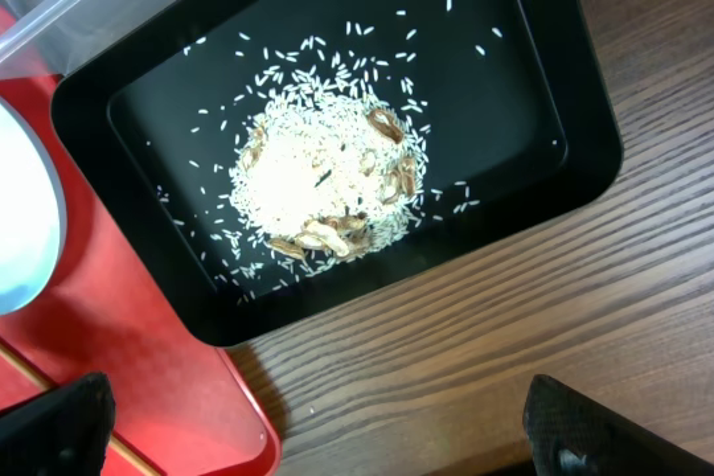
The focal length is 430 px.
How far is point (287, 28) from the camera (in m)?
0.245
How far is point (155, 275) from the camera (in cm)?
27.0
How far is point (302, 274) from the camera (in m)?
0.299
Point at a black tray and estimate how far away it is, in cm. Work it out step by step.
Position in the image: (524, 138)
Opposite edges: (109, 211), (585, 25)
Size in the image = √((585 - 109)² + (211 - 25)²) = 511 px
True size ≈ 27.0 cm
Distance = focal length · true size / size in the image = 430 · 27.0 / 511 = 22.7 cm
